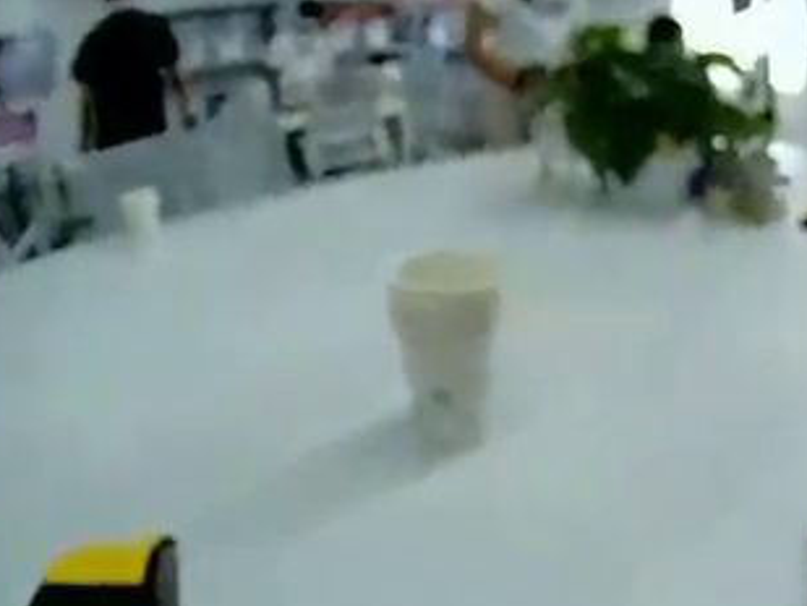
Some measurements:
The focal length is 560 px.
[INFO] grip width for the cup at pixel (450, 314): 2 inches
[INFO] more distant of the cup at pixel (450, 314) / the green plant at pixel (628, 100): the green plant
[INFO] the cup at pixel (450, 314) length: 5 inches
